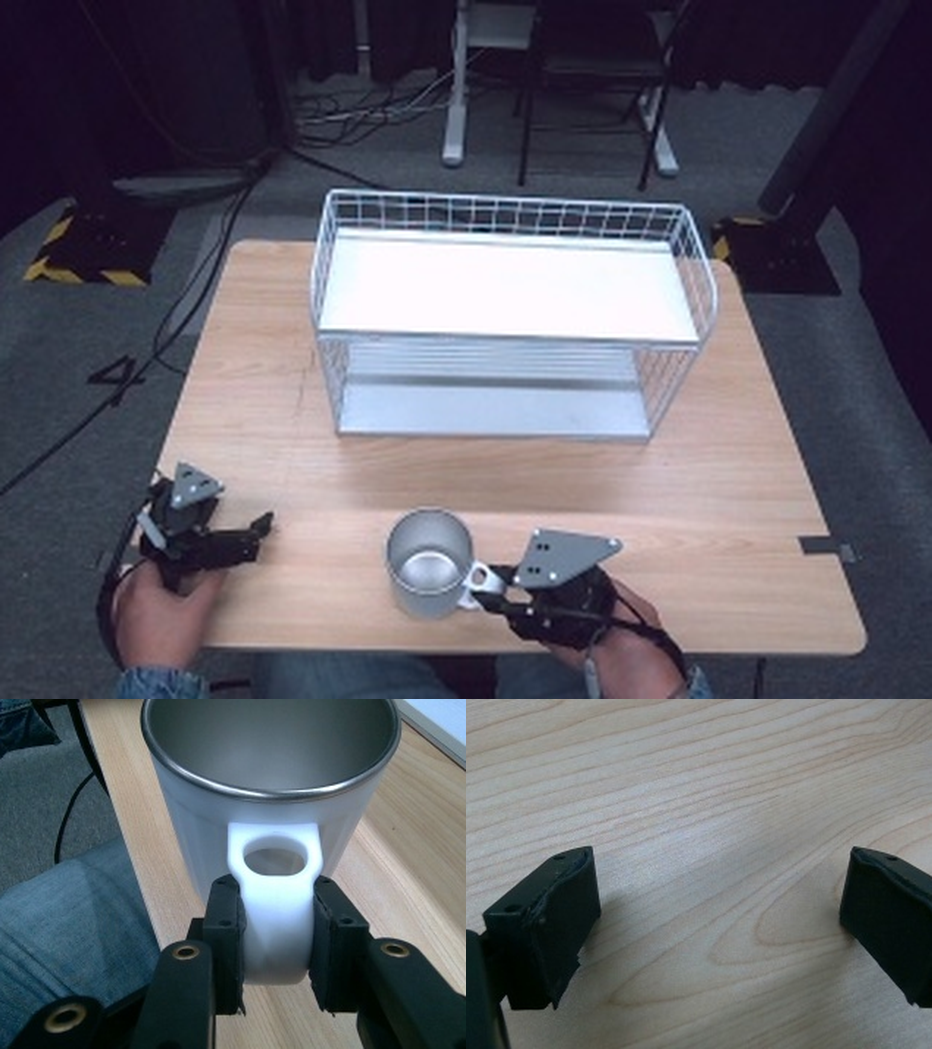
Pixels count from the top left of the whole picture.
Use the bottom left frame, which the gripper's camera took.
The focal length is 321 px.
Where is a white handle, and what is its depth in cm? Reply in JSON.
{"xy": [273, 912], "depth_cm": 7.5}
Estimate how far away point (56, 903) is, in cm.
27.4
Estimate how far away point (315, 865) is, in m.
0.078
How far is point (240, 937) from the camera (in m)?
0.072
